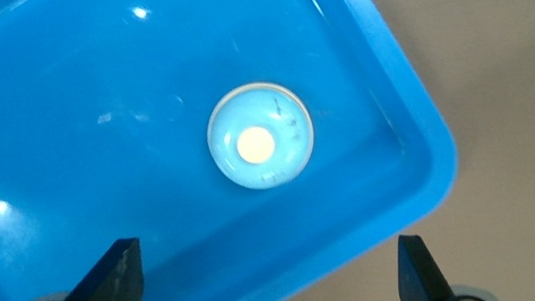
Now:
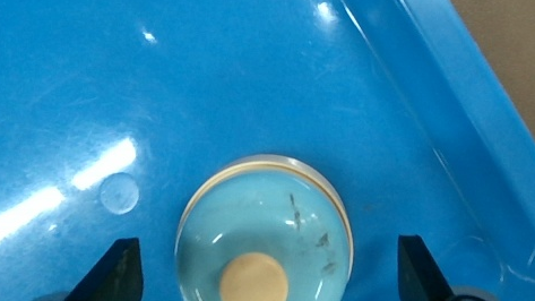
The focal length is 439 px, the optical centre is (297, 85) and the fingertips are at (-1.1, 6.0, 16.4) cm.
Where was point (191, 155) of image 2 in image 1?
[215, 80]
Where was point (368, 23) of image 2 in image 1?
[321, 0]
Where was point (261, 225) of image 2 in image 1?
[258, 114]
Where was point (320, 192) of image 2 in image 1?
[292, 100]
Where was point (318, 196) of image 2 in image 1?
[290, 101]
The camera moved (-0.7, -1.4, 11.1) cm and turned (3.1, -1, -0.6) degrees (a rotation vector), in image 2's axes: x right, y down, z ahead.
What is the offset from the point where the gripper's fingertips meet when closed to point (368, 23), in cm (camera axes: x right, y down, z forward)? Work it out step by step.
In image 1: (321, 0)
Lens distortion: small
Without the rotation = (321, 0) rotated by (-3.1, 1, 0.6) degrees = (329, 25)
Shift in x = 329 - 368 = -39 px
Pixels from centre = 329 - 297 = 32 px
Depth = (focal length * move right - pixels from centre * move ahead) / shift = (439 * (-0.7) - 32 * 11.1) / (-39) = (-307.3 - 355.2) / (-39) = -662.5 / (-39) = 17.0 cm
Right of the camera = (x - centre x) * depth / focal length = (368 - 297) * 17.0 / 439 = 2.7 cm
Down from the camera = (y - centre y) * depth / focal length = (23 - 85) * 17.0 / 439 = -2.4 cm
Offset = (right, down, depth) - fingertips = (2.7, -2.4, 17.0) - (-1.1, 6.0, 16.4) = (3.8, -8.4, 0.6) cm
Is that point where the fingertips would close? no
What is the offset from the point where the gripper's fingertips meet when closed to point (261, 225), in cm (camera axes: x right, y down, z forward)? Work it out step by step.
In image 1: (258, 114)
Lens distortion: small
Without the rotation = (258, 114) rotated by (-3.1, 1, 0.6) degrees = (265, 138)
Shift in y = 138 - 225 = -87 px
Pixels from centre = 138 - 85 = 53 px
Depth = (focal length * move down - pixels from centre * move ahead) / shift = (439 * (-1.4) - 53 * 11.1) / (-87) = (-614.6 - 588.3) / (-87) = -1202.9 / (-87) = 13.8 cm
Right of the camera = (x - centre x) * depth / focal length = (261 - 297) * 13.8 / 439 = -1.1 cm
Down from the camera = (y - centre y) * depth / focal length = (225 - 85) * 13.8 / 439 = 4.4 cm
Offset = (right, down, depth) - fingertips = (-1.1, 4.4, 13.8) - (-1.1, 6.0, 16.4) = (0.0, -1.6, -2.6) cm
Is that point where the fingertips would close? no
